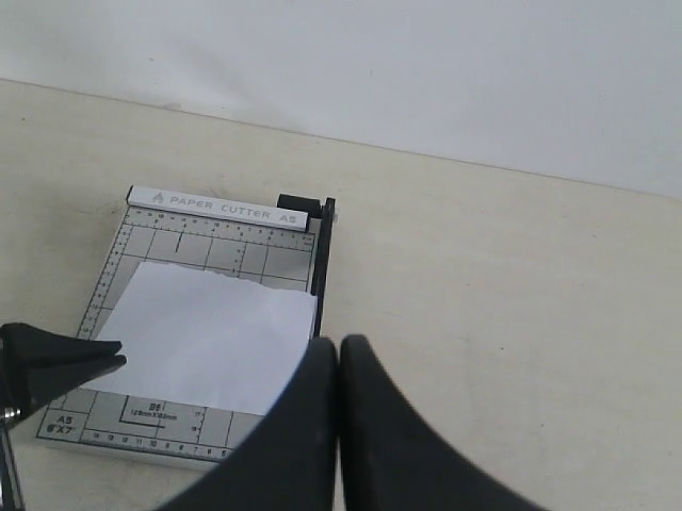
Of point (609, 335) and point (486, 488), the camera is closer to point (486, 488).
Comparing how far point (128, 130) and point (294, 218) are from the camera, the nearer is point (294, 218).
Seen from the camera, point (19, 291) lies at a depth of 46.7 cm.
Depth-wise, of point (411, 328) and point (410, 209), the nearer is point (411, 328).
